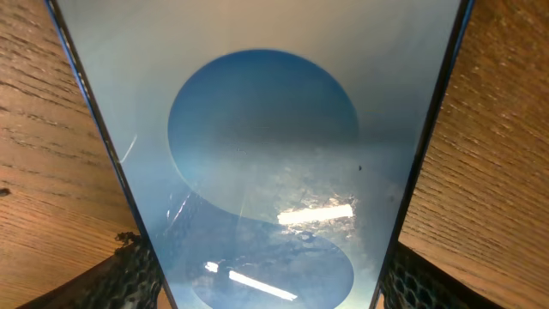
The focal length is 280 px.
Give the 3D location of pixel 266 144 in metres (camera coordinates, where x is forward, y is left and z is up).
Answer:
(0.065, 0.002, 0.002)

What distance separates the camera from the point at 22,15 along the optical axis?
5.9cm

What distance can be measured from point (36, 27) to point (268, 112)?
5.4 centimetres

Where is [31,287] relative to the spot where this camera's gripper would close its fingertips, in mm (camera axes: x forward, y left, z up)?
(15, 96, -19)

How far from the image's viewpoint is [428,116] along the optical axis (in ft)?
0.209

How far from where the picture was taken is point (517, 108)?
0.226 ft

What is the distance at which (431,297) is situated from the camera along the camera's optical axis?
0.070 m

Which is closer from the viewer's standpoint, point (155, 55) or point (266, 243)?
point (155, 55)

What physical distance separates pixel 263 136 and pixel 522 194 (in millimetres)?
82

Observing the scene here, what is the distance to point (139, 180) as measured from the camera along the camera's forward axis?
73 mm

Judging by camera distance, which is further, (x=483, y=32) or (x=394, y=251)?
(x=394, y=251)

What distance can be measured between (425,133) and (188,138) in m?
0.056

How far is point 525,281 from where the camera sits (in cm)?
10.6

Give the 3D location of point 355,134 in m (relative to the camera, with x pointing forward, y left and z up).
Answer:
(0.064, -0.018, 0.005)

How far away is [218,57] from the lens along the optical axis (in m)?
0.056

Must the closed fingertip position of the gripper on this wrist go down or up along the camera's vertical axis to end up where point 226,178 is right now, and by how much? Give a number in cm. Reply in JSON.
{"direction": "up", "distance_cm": 2.8}

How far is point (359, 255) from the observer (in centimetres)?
8.3

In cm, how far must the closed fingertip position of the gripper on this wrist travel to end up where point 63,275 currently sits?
8.2

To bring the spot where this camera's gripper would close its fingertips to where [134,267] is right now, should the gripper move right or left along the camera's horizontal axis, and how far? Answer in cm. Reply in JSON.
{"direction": "left", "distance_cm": 3.9}

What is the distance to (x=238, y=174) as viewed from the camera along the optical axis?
0.070 m

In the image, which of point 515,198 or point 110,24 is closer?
point 110,24

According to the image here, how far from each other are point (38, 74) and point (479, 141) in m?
0.113

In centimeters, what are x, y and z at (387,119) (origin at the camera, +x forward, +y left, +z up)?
(6.2, -2.5, 0.8)

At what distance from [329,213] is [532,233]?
7.5 centimetres

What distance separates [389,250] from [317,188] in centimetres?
3.3
